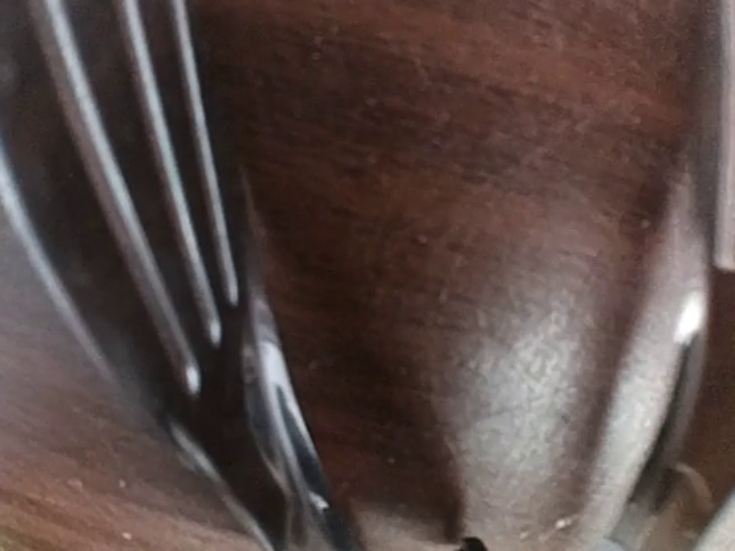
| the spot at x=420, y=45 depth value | 6.1 cm. |
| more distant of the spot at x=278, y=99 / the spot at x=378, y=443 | The spot at x=378, y=443. |
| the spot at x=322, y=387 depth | 8.1 cm. |
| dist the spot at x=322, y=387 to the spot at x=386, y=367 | 1.0 cm. |
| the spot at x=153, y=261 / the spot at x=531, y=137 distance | 5.4 cm. |
